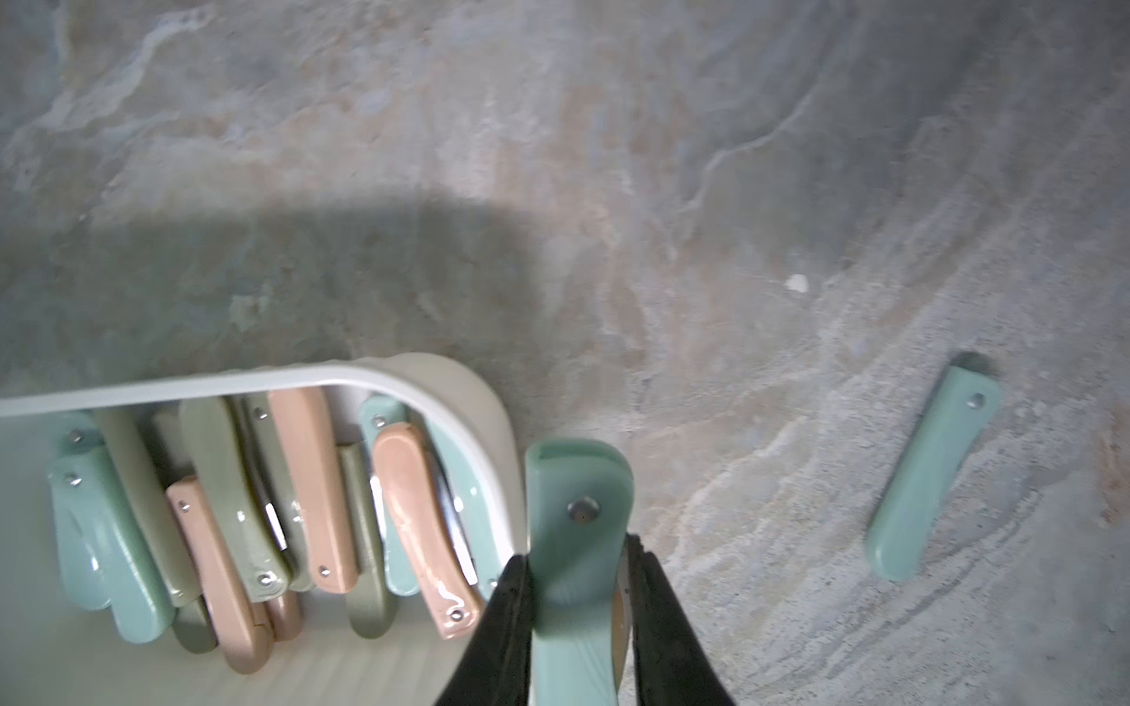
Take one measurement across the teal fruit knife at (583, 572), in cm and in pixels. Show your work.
Physical span ≈ 1.9 cm
Edges: (530, 572), (620, 572)
Apparent span = 620 − 530 = 90 px
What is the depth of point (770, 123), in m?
0.156
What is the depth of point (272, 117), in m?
0.160
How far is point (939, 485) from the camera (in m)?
0.176
